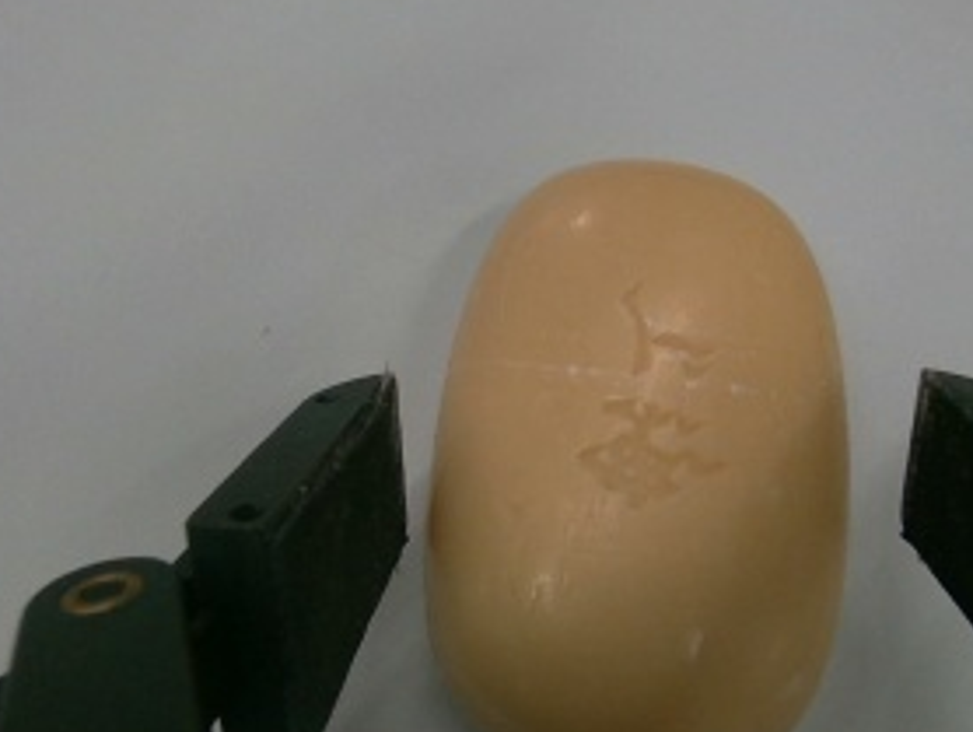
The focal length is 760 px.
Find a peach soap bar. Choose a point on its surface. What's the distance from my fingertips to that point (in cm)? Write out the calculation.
Where the fingertips would meet: pixel (642, 429), depth ≈ 11.4 cm
Peach soap bar: pixel (638, 467), depth ≈ 9.8 cm
Ahead = object depth − fingertip depth = 9.8 − 11.4 = -1.6 cm
Right of the fingertips ≈ -0.2 cm
Down from the fingertips ≈ 0.4 cm
Total distance = √(ahead² + right² + down²) = √((-1.6)² + (-0.2)² + 0.4²) = 1.7 cm
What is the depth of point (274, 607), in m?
0.065
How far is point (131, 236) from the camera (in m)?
0.136
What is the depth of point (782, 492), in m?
0.098
